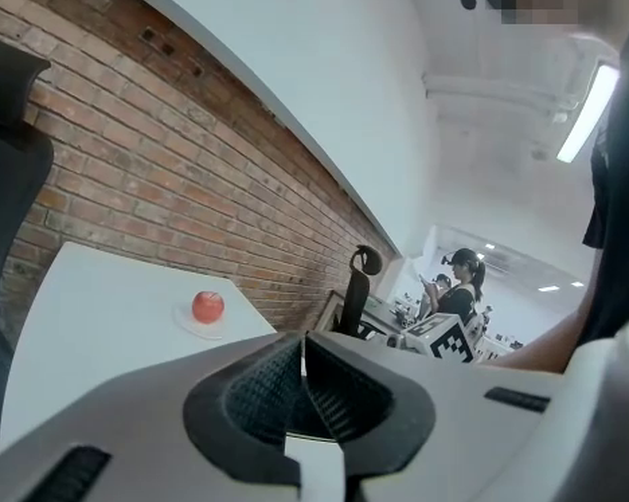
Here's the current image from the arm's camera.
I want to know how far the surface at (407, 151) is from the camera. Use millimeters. Depth: 1559 millimeters.
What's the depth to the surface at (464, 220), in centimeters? It's about 256 centimeters away.
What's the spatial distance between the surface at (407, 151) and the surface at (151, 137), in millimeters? ~1799 millimeters
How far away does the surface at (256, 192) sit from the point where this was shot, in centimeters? The surface at (256, 192) sits about 79 centimeters away.
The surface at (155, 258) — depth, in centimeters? It's about 58 centimeters away.
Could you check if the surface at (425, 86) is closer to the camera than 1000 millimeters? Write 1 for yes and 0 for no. 0
